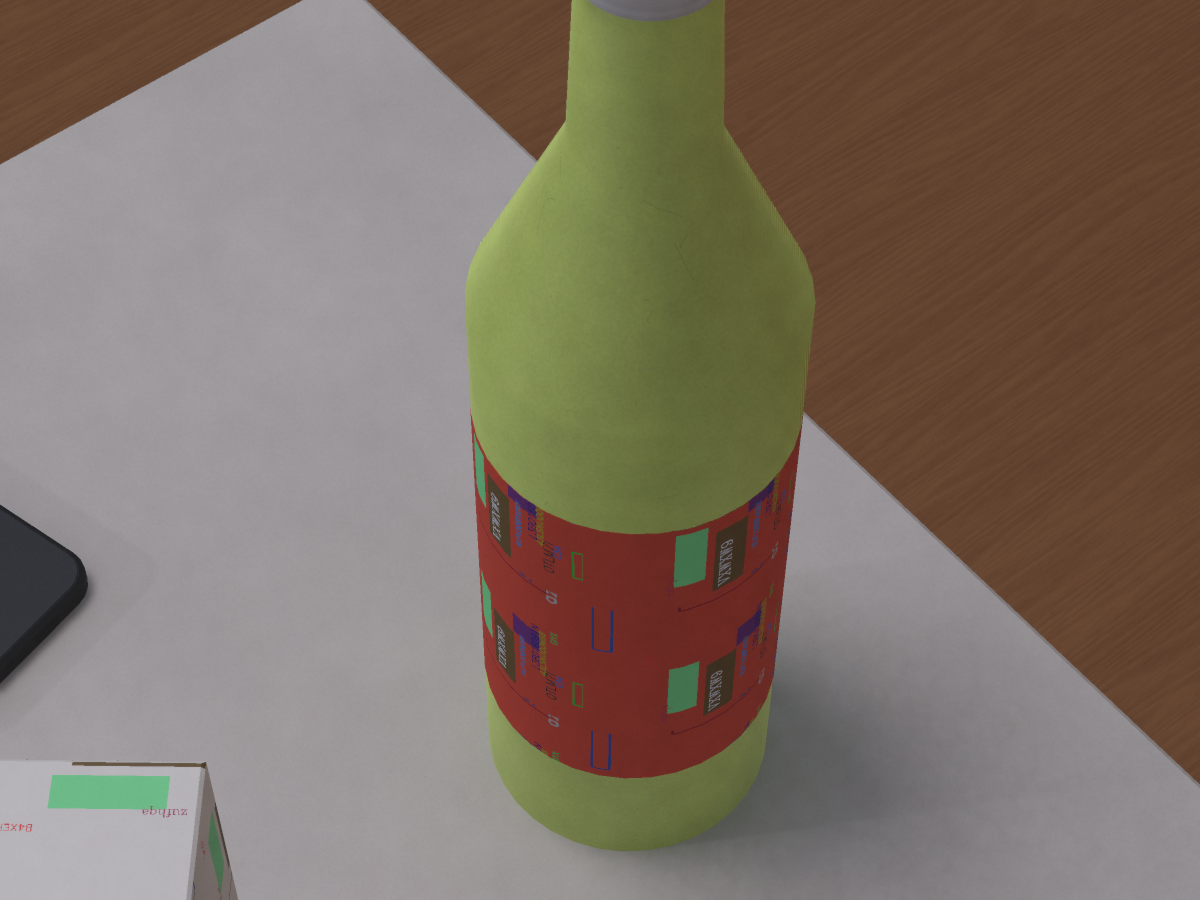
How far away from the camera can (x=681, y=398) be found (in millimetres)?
551

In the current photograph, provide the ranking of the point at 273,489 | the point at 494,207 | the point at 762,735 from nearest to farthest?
1. the point at 762,735
2. the point at 273,489
3. the point at 494,207

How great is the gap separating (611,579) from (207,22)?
1475mm

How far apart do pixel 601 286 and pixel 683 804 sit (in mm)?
198

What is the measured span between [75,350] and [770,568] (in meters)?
0.272

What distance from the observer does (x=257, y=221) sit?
0.833 m

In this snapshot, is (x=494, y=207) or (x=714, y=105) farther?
(x=494, y=207)

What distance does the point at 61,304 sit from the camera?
813 mm

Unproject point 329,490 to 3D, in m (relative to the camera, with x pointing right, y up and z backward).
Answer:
(-0.079, -0.012, -0.773)

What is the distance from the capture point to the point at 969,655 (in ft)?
2.432

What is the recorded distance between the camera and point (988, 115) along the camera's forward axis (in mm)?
1949

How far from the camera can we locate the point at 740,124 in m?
1.942

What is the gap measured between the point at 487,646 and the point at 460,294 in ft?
0.573

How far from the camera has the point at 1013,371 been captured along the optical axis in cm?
181.1

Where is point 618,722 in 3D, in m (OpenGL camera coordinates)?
(0.005, -0.067, -0.650)

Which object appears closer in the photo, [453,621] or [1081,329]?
[453,621]

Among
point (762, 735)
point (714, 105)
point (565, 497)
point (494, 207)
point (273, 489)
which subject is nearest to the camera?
point (714, 105)

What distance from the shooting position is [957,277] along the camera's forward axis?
6.099 ft

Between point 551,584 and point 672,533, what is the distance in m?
0.039

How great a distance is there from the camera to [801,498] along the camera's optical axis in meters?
0.772

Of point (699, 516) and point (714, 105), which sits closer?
point (714, 105)

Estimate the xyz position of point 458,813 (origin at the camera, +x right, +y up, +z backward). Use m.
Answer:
(-0.038, -0.097, -0.711)

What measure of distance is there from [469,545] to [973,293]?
3.729ft
